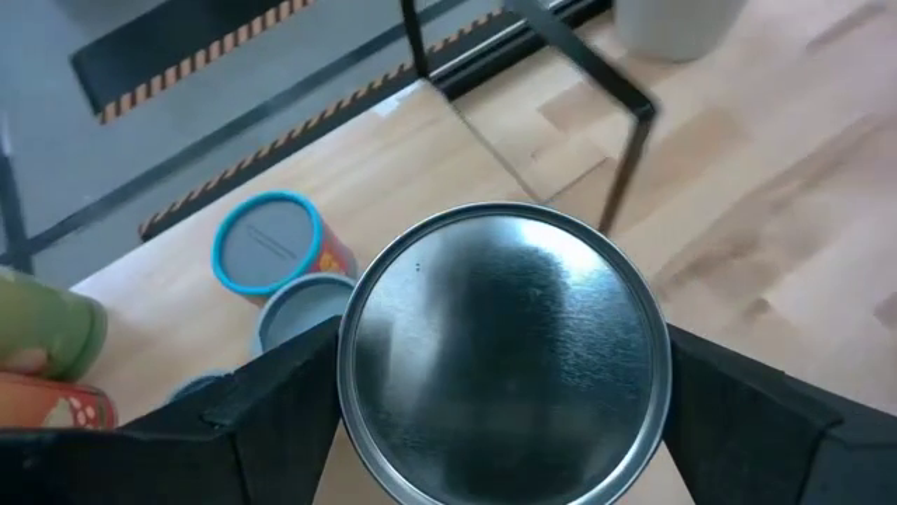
What is the Euclidean distance from the gripper fingertips to the blue-rimmed can located at (266, 246)?
A) 55 millimetres
B) 100 millimetres
C) 31 millimetres
D) 179 millimetres
Answer: D) 179 millimetres
